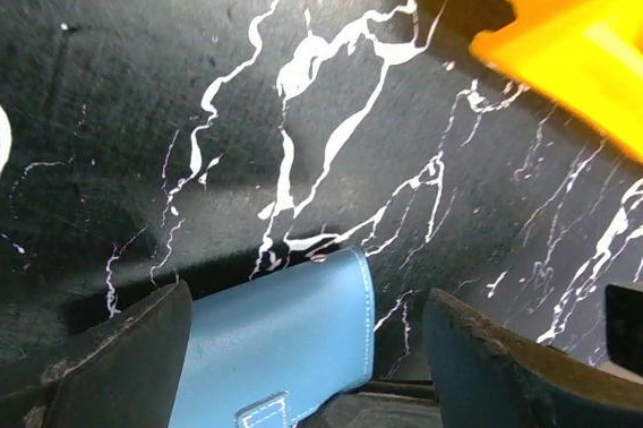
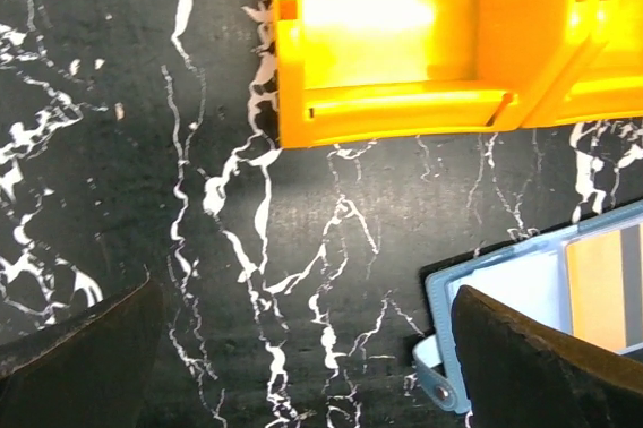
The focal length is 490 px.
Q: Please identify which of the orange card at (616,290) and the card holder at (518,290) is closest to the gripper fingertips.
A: In the comparison of the orange card at (616,290) and the card holder at (518,290), the gripper's nearest is the card holder.
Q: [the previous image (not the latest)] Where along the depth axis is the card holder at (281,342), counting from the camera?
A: Seen from the camera, the card holder at (281,342) lies at a depth of 7.0 inches.
